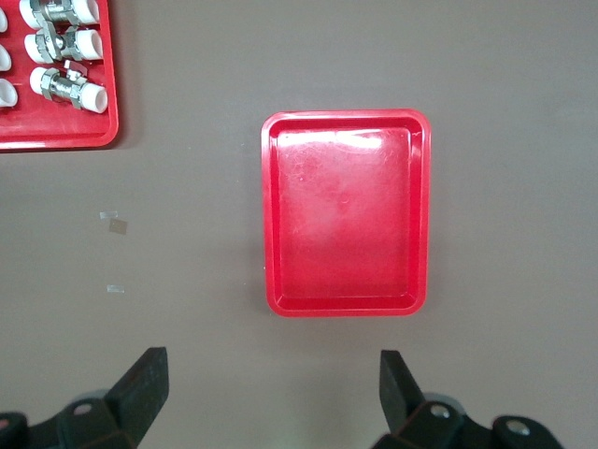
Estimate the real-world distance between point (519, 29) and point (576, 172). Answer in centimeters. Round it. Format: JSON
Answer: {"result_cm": 25}
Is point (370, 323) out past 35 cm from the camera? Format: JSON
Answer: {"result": true}
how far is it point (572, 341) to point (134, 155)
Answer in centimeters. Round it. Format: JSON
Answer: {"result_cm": 82}
